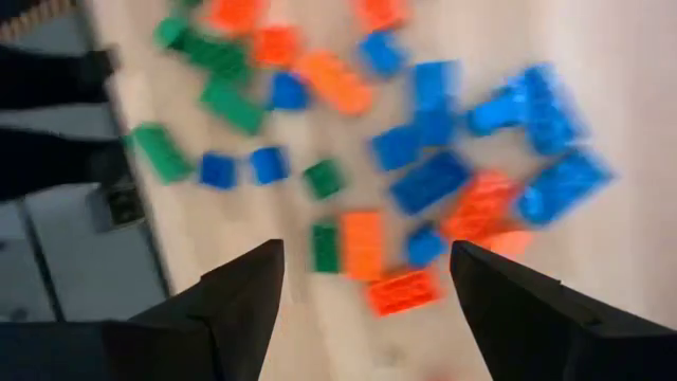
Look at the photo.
If you compare how far the green studded plastic brick at <151, 137> and the orange brick at <361, 222> are from the gripper's fingertips, which one is farther?
(a) the green studded plastic brick
(b) the orange brick

a

I need the green studded plastic brick at <151, 137> at the block at <434, 180>. Do I move it left or right in the picture?
(a) right
(b) left

a

